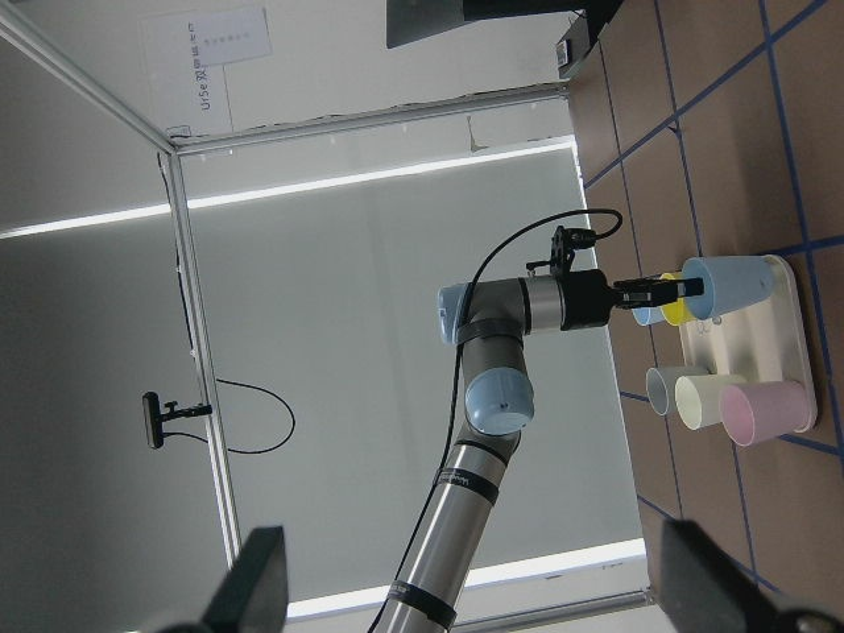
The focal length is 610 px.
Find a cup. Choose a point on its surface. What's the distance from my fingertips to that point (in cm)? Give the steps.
Where the fingertips would meet: pixel (469, 537), depth ≈ 16.0 cm
Cup: pixel (760, 412), depth ≈ 71.7 cm
Ahead = object depth − fingertip depth = 71.7 − 16.0 = 55.7 cm
Right of the fingertips ≈ 38.1 cm
Down from the fingertips ≈ 5.4 cm
Straight-line distance = √(ahead² + right² + down²) = √(55.7² + 38.1² + 5.4²) = 67.7 cm
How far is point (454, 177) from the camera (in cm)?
241.5
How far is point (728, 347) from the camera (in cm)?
90.1
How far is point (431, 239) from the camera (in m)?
2.416
